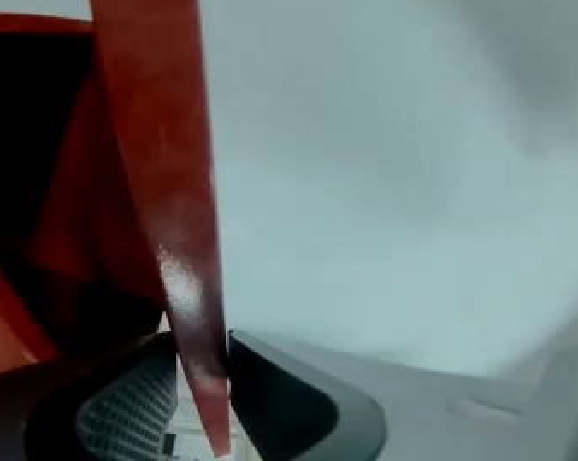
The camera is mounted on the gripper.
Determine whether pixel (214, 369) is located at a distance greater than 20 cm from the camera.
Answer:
No
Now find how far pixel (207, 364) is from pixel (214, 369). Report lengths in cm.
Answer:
Around 0.5 cm, point to point.
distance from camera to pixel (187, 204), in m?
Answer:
Close to 0.056 m.
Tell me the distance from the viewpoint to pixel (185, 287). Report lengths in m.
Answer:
Roughly 0.071 m from the viewpoint.
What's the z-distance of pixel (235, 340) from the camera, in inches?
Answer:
3.8 in or so.
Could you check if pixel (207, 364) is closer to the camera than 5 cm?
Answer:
No
